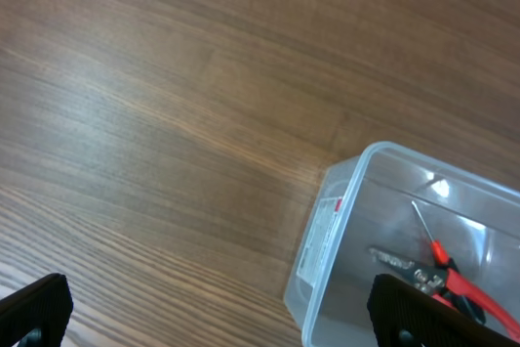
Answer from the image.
Would lining up on the container at (x=479, y=214) mean heading right?
yes
Project the fingertip-to-container at (x=479, y=214) vector onto the approach axis: how long is it?
About 0.235 metres.
